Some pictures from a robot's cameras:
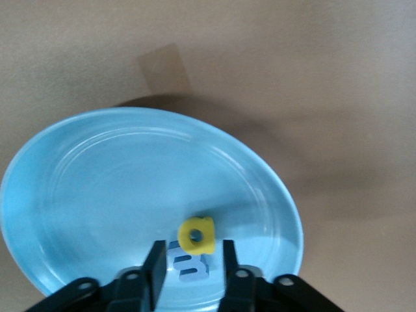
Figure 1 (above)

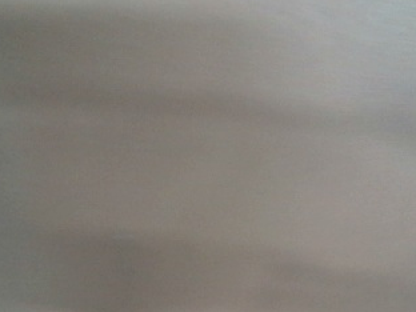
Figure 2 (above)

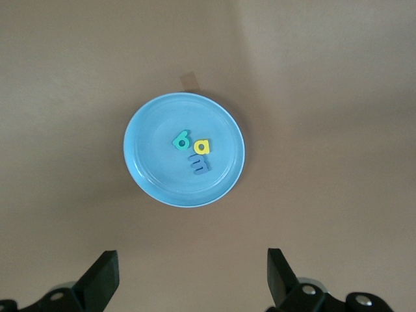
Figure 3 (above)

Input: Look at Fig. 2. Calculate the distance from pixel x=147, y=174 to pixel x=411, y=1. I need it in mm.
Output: 119 mm
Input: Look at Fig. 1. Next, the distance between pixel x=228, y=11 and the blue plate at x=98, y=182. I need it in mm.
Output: 131 mm
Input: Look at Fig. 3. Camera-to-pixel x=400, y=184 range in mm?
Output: 437 mm
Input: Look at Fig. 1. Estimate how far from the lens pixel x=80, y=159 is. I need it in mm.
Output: 159 mm
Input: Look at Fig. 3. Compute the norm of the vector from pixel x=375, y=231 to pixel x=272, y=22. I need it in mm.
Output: 415 mm
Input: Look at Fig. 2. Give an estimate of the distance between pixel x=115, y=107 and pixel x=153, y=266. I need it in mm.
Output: 70 mm
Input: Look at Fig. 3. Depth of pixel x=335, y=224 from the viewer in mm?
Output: 471 mm
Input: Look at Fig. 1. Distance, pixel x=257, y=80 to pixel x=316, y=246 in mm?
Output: 129 mm
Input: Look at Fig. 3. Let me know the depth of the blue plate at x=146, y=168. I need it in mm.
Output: 437 mm
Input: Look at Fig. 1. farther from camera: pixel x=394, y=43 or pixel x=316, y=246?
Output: pixel x=316, y=246
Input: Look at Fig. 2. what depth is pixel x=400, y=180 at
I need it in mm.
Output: 208 mm
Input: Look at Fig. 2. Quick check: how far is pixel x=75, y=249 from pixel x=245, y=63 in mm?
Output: 107 mm
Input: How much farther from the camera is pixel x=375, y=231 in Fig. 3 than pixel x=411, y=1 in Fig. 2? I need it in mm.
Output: 281 mm
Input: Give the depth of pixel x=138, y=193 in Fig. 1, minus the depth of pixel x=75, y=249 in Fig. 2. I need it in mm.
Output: -51 mm
